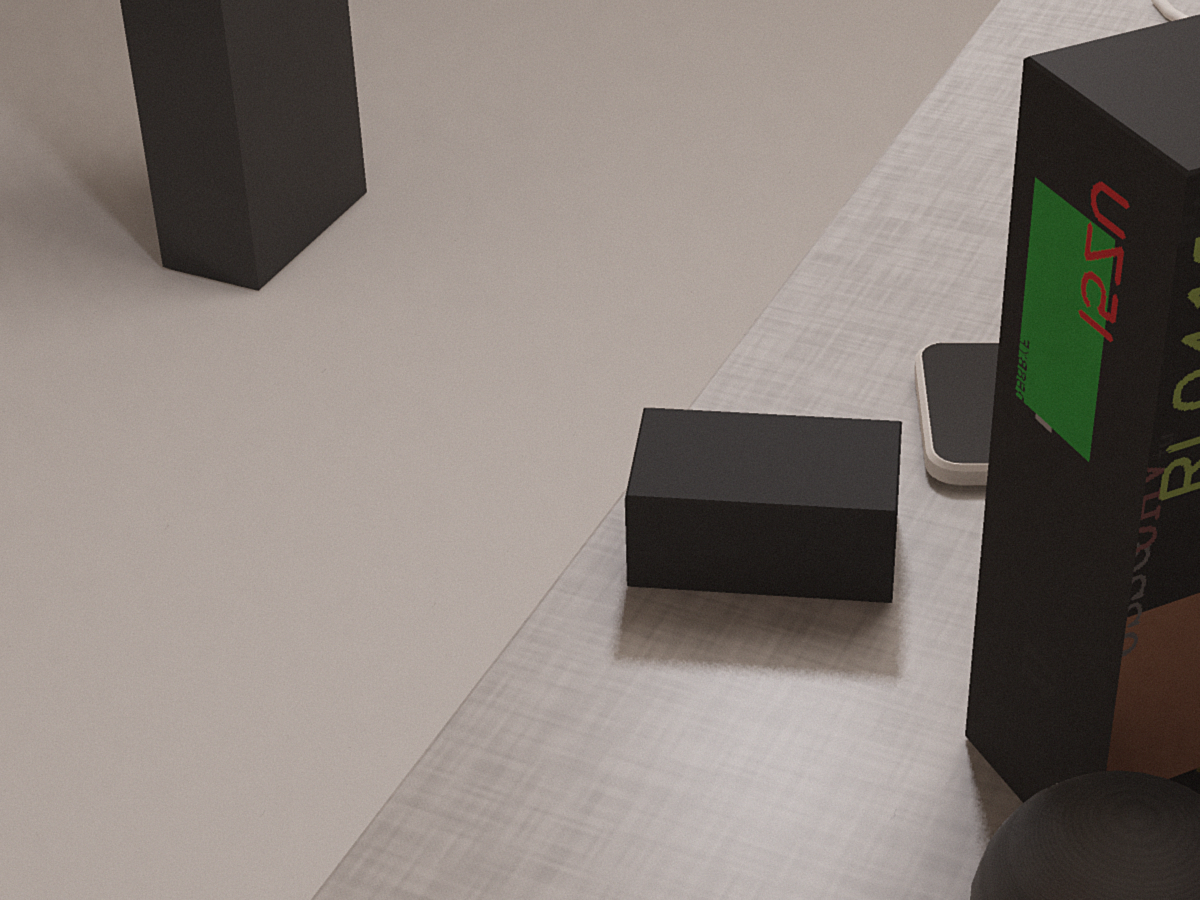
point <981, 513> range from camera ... 68.7 centimeters
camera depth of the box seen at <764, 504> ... 64.0 centimeters
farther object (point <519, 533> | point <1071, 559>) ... point <519, 533>
